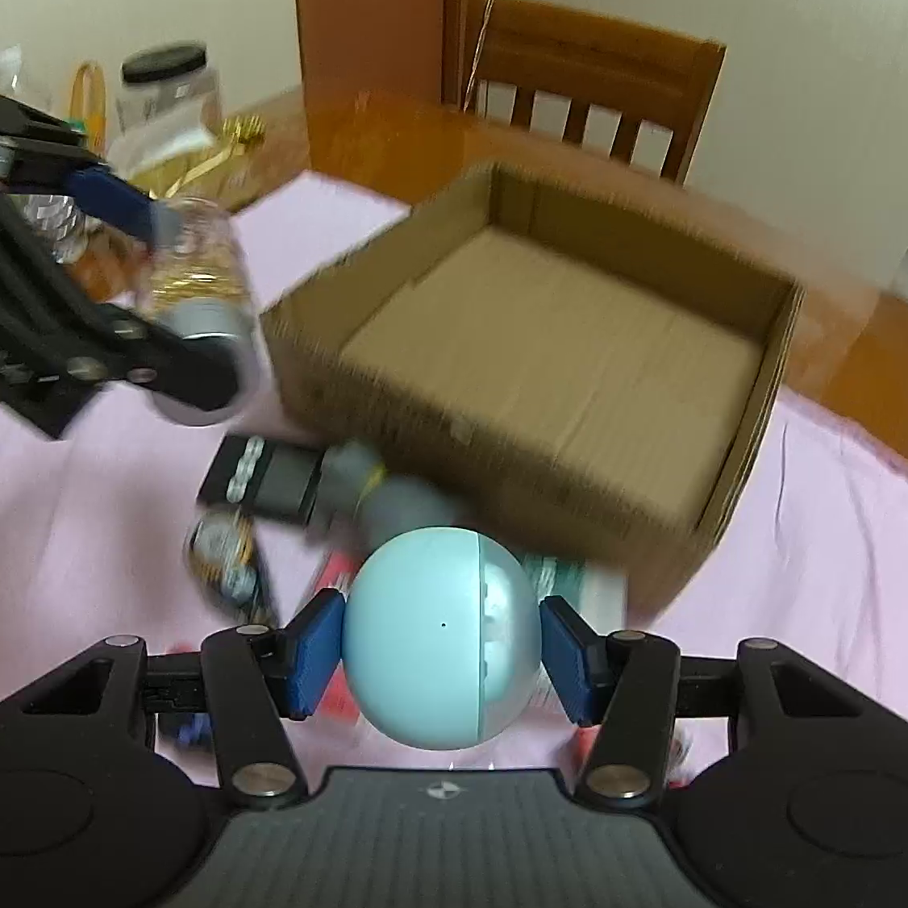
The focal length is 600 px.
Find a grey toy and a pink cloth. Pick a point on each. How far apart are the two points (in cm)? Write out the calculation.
Grey toy: pixel (357, 490), depth ≈ 28.9 cm
Pink cloth: pixel (26, 548), depth ≈ 30.3 cm
Difference in the image plane ≈ 22.0 cm
Depth difference = 30.3 - 28.9 = 1.4 cm
Total distance = √(difference in the image plane² + depth difference²) = √(22.0² + 1.4²) = 22.0 cm
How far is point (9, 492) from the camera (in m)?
0.33
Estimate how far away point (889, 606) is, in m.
0.29
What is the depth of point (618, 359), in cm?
38.5
